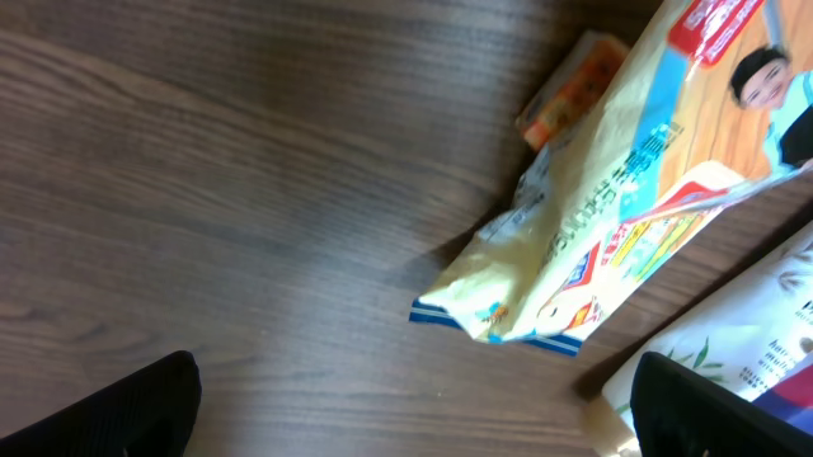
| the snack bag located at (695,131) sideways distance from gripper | 9 cm right |
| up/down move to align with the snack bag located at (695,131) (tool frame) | 4 cm up |
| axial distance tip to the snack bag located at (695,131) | 6 cm |
